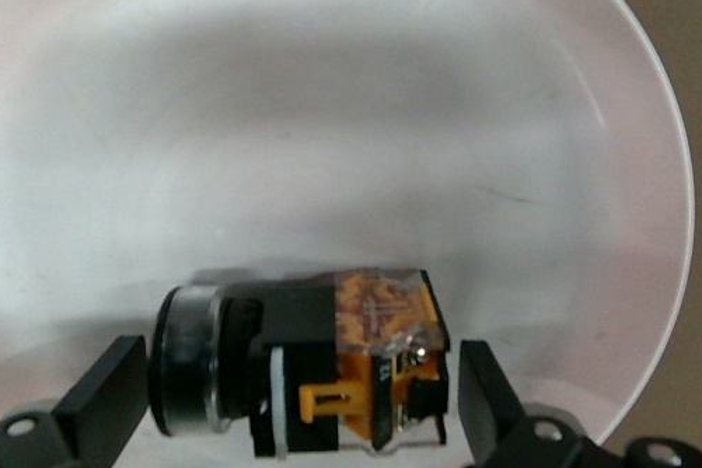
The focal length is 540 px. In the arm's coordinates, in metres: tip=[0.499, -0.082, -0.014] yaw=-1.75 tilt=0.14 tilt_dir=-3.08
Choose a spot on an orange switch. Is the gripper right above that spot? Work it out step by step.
Orange switch: at (314, 365)
Going straight down, the gripper lands at: (308, 354)
Gap right in the picture ≈ 0.003 m
Gap up in the picture ≈ 0.027 m, ignoring height (the point only appears below the landing spot because of the viewpoint)
Picture right, in the arm's axes = (cos(yaw), sin(yaw)) = (cos(-1.75), sin(-1.75)) = (-0.178, -0.984)
Picture up, in the arm's axes = (-sin(yaw), cos(yaw)) = (0.984, -0.178)
Move = gap right · picture right + gap up · picture up = 0.003 · (-0.178, -0.984) + 0.027 · (0.984, -0.178) = (0.026, -0.008) m
Goal = tip + move = (0.499, -0.082) + (0.026, -0.008) = (0.525, -0.090) m
Length of the move = √(0.026² + (-0.008)²) = 0.027 m
Lined up (within 0.02 m)? 0.027 ≥ 0.02, so no
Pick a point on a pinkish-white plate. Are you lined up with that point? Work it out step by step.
Pinkish-white plate: at (300, 27)
Going straight down, the gripper lands at: (308, 354)
Gap right in the picture ≈ 0.001 m
Gap up in the picture ≈ 0.097 m
Picture right, in the arm's axes = (cos(yaw), sin(yaw)) = (cos(-1.75), sin(-1.75)) = (-0.178, -0.984)
Picture up, in the arm's axes = (-sin(yaw), cos(yaw)) = (0.984, -0.178)
Move = gap right · picture right + gap up · picture up = 0.001 · (-0.178, -0.984) + 0.097 · (0.984, -0.178) = (0.095, -0.018) m
Goal = tip + move = (0.499, -0.082) + (0.095, -0.018) = (0.594, -0.100) m
Length of the move = √(0.095² + (-0.018)²) = 0.097 m
Lined up (within 0.02 m)? 0.097 ≥ 0.02, so no
